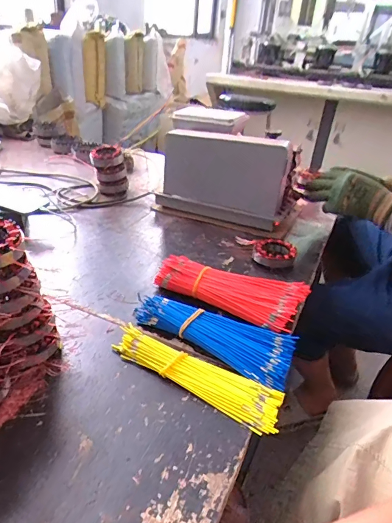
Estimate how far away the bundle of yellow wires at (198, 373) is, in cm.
53.0
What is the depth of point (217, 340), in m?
0.571
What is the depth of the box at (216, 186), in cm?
91.1
